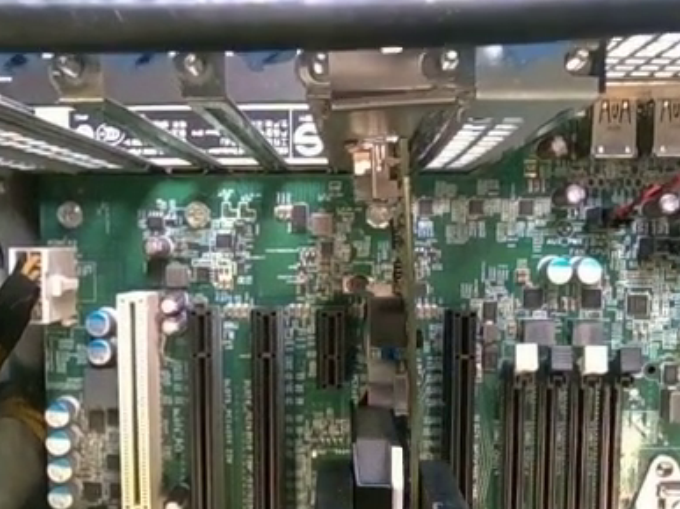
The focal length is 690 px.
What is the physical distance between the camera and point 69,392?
0.22 meters

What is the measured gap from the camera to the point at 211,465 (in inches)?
8.70

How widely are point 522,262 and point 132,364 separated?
12.8cm

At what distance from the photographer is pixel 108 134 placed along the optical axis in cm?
16.4

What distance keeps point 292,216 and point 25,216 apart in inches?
3.56

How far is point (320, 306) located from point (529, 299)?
0.219ft

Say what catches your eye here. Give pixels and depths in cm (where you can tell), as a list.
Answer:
- motherboard (282, 232): 22.4 cm
- gpu (380, 478)

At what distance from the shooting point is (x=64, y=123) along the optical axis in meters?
0.15

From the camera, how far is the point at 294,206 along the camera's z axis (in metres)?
0.22

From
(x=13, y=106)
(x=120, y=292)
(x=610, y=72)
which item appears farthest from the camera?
(x=120, y=292)

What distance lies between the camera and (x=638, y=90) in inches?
7.62

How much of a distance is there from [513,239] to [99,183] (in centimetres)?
13.5

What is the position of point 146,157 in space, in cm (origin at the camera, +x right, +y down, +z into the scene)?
(-5.6, -2.8, 20.1)

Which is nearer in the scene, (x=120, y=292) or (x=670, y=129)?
(x=670, y=129)

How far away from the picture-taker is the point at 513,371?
21.5 centimetres

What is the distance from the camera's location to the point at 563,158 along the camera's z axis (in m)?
0.22

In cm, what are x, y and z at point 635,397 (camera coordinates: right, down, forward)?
(9.5, 4.6, 22.1)

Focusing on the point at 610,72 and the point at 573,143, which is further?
the point at 573,143
